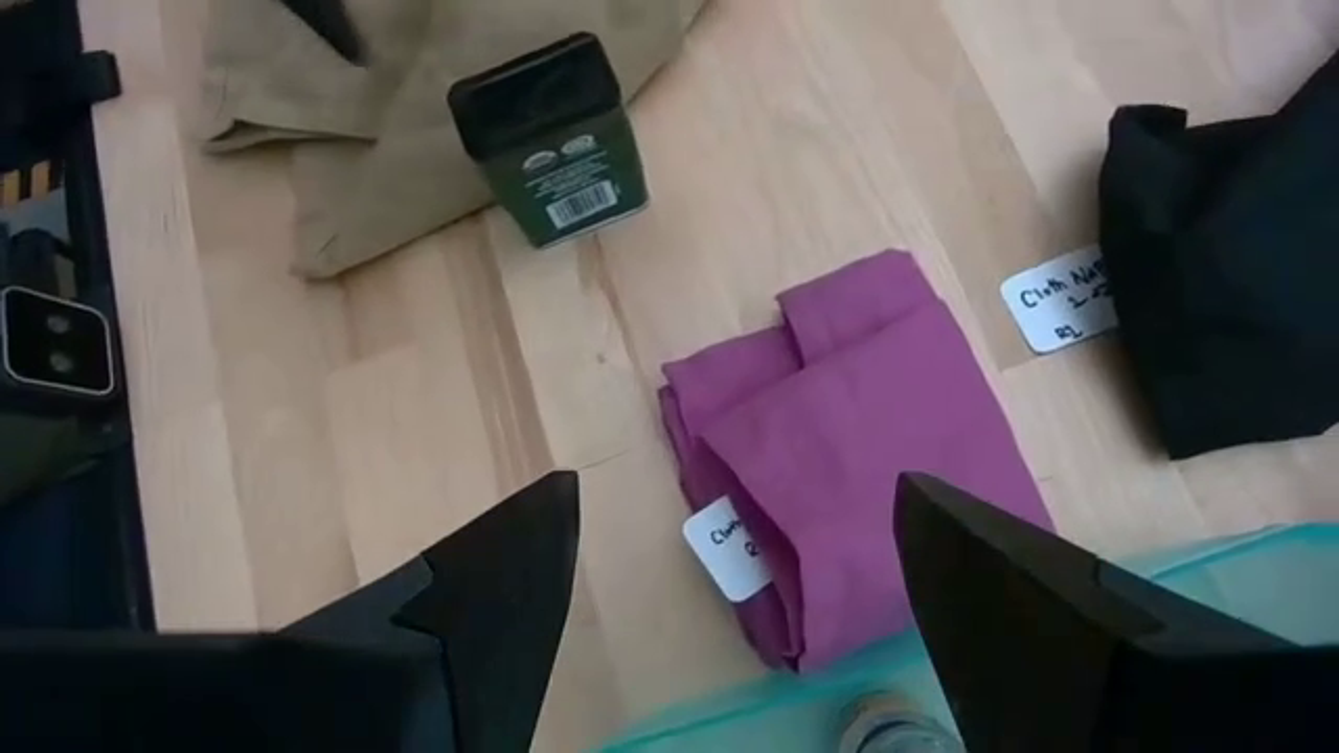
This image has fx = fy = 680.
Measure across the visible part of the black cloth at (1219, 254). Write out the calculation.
Actual size: about 12.9 cm
Edges: (1219, 124), (1219, 448)
Size in pixels = 448 - 124 = 324 px
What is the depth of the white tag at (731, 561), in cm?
24.3
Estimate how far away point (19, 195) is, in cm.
34.5
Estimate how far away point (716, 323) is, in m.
0.29
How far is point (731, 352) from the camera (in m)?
0.27
